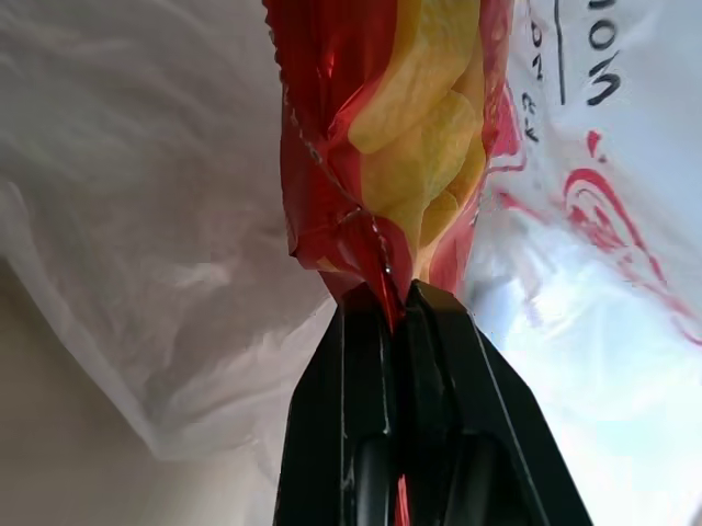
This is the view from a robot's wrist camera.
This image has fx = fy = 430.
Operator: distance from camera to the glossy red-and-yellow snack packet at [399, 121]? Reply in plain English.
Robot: Approximately 75 millimetres.
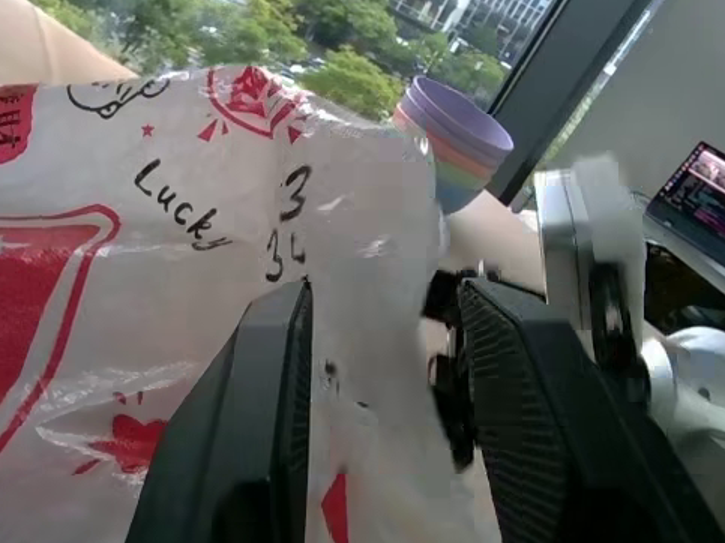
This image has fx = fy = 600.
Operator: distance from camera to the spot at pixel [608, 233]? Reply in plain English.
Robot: Approximately 191 millimetres.
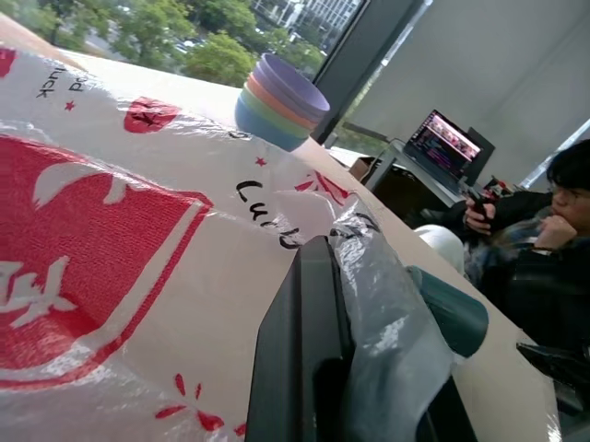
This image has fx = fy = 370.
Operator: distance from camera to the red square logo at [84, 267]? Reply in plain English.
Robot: Approximately 135 millimetres.
